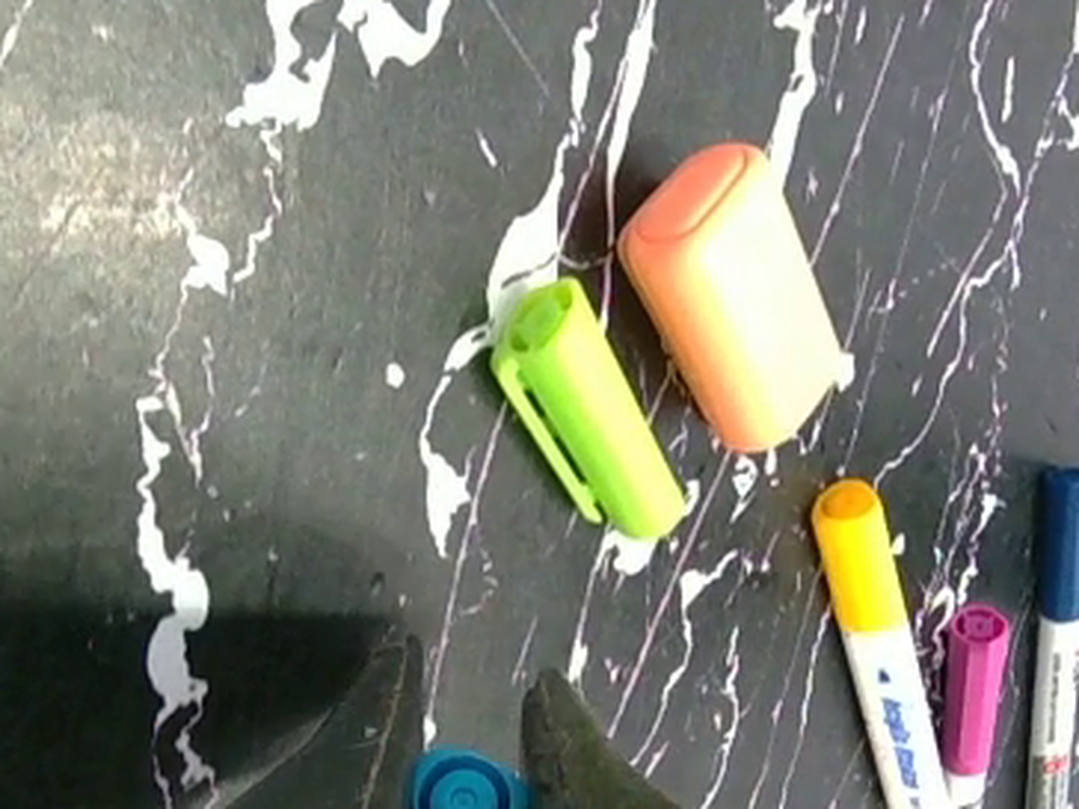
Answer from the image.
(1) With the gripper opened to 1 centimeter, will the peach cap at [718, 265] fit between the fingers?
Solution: Nope
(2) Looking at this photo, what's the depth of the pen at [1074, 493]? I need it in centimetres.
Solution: 26.8
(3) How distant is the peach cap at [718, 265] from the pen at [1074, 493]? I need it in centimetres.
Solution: 16.2
